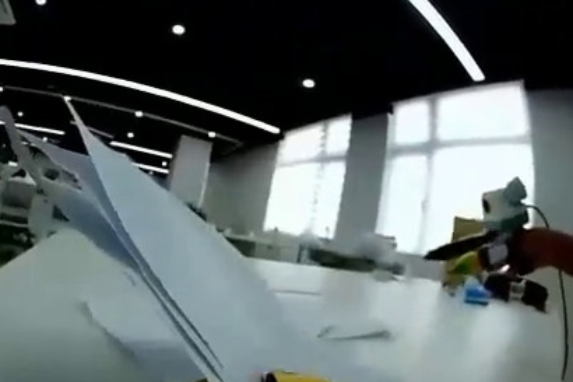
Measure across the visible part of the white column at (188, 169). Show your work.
Physical size ≈ 77.9 cm
Edge pixels: (171, 166), (207, 174)
Size in the image = √((207 - 171)² + (174 - 166)²) = 37 px
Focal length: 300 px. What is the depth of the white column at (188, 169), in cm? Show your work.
Depth = focal length × physical size / size in the image = 300 × 77.9 / 37 = 631.6 cm
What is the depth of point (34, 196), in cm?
264.1
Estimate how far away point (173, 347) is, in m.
0.250
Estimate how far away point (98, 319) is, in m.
0.264
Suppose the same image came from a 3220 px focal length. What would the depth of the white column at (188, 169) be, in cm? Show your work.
Depth = focal length × physical size / size in the image = 3220 × 77.9 / 37 = 6779.4 cm
